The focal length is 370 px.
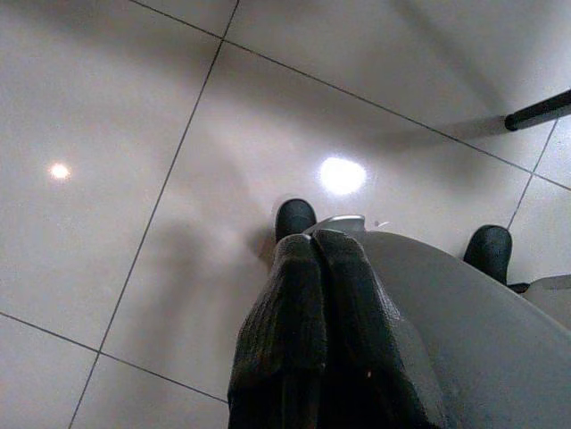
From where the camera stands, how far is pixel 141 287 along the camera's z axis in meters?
0.612

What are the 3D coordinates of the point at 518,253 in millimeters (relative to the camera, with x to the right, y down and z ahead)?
(398, 67, 623)

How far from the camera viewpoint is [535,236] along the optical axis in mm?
619

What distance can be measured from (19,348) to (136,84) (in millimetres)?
486

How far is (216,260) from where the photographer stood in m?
0.603

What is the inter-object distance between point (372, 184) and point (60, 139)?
0.514 m

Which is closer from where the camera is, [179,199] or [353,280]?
[353,280]

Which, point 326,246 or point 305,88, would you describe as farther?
point 305,88

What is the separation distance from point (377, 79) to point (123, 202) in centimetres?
45.7

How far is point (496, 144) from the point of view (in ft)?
2.008

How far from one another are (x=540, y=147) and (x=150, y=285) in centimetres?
70.3

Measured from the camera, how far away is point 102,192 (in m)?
0.585

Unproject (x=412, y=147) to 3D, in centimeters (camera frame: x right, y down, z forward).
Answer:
(20.8, -11.2, 60.6)

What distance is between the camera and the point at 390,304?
0.232ft

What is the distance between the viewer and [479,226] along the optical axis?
62.1 centimetres

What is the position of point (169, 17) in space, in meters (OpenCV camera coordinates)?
(-0.185, -0.308, 0.567)

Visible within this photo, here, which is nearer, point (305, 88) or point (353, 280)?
point (353, 280)

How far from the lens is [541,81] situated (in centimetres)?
60.5

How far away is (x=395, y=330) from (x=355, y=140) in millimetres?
564

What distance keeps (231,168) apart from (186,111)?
0.372 ft

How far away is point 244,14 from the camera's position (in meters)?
0.581
